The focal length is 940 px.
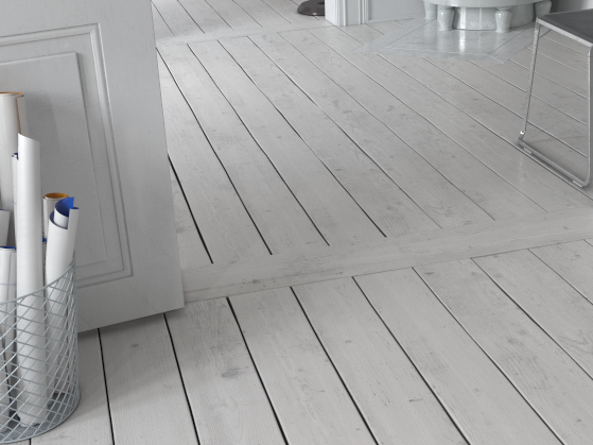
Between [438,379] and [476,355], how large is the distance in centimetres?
14

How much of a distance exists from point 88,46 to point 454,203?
1.38 m

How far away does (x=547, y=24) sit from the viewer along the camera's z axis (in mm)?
3232

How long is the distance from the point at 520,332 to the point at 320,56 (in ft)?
9.24

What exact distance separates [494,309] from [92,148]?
42.1 inches

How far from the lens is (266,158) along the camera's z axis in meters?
3.49

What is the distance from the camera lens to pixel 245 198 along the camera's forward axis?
10.4ft

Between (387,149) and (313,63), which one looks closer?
(387,149)

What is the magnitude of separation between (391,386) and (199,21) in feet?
13.5

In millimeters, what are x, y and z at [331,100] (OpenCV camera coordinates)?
(150, -529, 4124)

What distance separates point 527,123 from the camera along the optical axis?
370 cm

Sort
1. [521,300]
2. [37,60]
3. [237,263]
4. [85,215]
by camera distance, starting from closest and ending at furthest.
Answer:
[37,60] → [85,215] → [521,300] → [237,263]

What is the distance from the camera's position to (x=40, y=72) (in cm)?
206

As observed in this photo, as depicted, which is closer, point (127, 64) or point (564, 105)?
point (127, 64)

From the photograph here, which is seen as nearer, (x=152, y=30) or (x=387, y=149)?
(x=152, y=30)

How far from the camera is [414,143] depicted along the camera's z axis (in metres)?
3.55

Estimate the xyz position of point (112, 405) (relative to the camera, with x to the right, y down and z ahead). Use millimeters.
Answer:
(-409, 407, 2066)

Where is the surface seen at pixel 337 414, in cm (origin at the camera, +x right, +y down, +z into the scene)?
(9, 41, 200)

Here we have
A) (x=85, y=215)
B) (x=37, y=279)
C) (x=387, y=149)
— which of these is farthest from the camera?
(x=387, y=149)

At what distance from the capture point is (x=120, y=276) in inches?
91.0

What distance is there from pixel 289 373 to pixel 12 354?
24.5 inches

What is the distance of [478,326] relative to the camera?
7.60 ft

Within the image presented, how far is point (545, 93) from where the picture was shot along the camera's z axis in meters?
4.04
